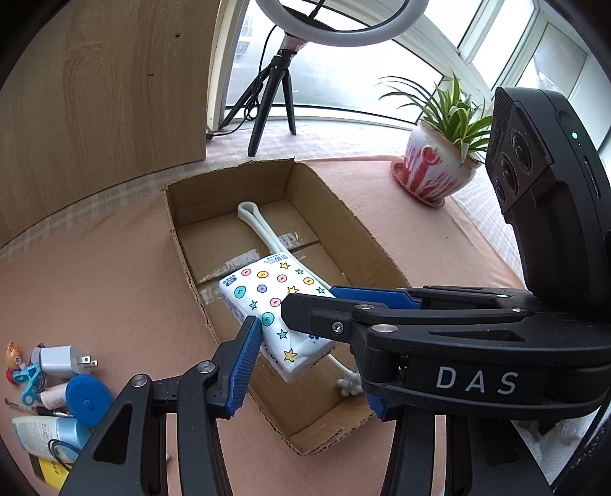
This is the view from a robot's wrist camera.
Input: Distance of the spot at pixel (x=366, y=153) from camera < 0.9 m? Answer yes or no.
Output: yes
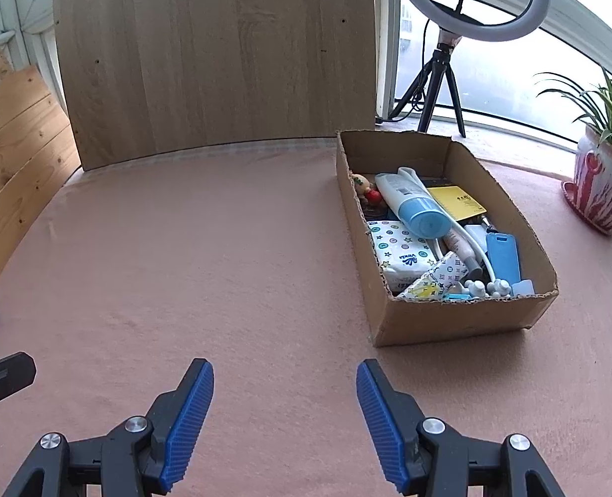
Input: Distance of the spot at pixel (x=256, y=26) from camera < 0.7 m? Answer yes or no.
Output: yes
